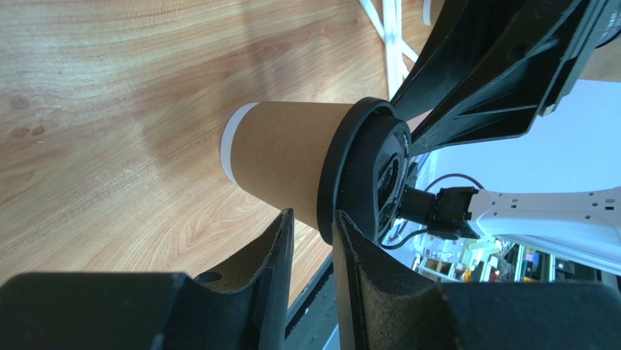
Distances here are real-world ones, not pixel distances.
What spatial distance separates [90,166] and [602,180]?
2.761 ft

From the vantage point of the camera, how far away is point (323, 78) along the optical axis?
0.29 m

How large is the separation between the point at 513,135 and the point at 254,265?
0.20 meters

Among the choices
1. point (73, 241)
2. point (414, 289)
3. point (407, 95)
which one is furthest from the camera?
point (407, 95)

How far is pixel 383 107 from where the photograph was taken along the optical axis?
17.1 centimetres

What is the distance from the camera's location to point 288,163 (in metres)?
0.17

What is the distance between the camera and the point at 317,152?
0.16 m

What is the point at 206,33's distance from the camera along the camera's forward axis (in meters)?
0.17

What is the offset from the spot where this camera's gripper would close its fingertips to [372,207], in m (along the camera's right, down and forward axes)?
(0.029, -0.005, 0.006)

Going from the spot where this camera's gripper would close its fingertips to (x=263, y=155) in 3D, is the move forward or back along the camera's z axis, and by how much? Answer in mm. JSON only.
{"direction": "forward", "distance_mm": 33}

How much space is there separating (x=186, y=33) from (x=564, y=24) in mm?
191

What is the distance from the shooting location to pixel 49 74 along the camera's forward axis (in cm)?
12.0

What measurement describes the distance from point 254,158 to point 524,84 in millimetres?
168

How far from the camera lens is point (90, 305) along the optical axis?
0.101ft

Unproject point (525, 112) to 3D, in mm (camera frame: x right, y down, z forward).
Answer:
(133, -41, 197)

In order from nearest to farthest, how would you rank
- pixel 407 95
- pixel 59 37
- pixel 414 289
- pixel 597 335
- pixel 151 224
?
pixel 597 335 → pixel 414 289 → pixel 59 37 → pixel 151 224 → pixel 407 95

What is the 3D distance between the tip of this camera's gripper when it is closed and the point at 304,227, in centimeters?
18.8

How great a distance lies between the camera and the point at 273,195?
0.19m

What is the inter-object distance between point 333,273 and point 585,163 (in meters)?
0.58

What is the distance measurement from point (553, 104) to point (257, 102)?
0.19 meters

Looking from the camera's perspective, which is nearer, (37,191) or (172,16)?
(37,191)

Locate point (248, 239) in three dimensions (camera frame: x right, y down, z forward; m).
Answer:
(-0.054, 0.050, 0.256)

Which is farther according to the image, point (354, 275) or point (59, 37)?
point (59, 37)

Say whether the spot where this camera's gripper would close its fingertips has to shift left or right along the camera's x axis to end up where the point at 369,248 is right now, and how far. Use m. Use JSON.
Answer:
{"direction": "right", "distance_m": 0.018}

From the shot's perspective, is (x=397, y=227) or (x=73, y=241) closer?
(x=73, y=241)

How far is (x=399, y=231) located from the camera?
0.70 m

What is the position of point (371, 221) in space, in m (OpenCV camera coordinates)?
(0.028, 0.022, 0.157)
